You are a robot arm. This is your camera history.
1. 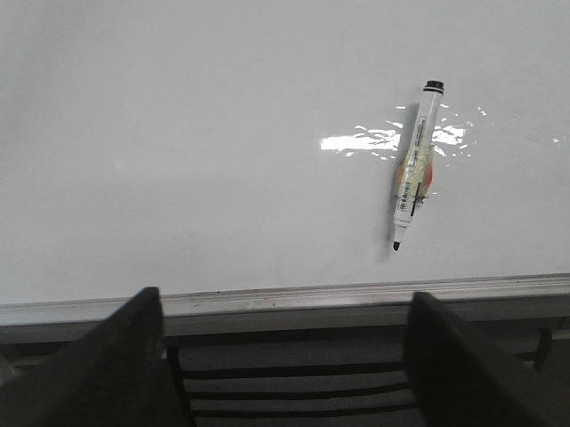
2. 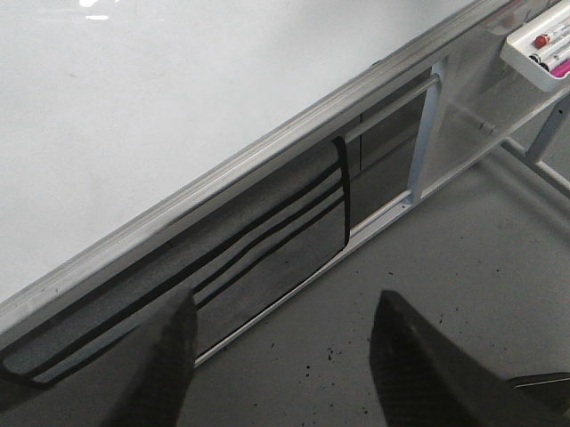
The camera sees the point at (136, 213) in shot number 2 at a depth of 0.319 meters.
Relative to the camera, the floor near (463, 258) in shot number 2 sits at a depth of 1.101 meters.
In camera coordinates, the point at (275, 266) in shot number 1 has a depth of 0.378 meters.
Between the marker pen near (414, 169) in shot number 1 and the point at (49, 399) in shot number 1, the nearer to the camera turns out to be the point at (49, 399) in shot number 1.
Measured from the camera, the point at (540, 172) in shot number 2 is 1.112 meters away.
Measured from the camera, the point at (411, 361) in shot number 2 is 0.086 meters away.
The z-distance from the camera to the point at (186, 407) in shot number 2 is 1.013 meters.
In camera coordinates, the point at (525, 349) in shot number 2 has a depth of 0.978 meters.
